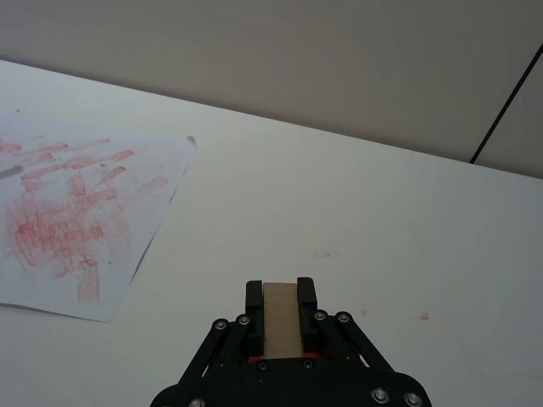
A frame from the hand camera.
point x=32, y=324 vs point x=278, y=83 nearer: point x=32, y=324
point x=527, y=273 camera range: 27.4 cm
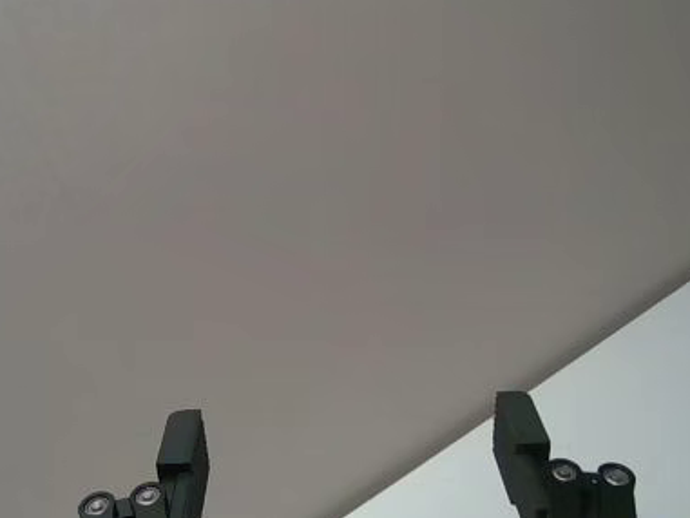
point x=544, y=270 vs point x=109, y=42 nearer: point x=109, y=42
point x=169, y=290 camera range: 33.7 cm
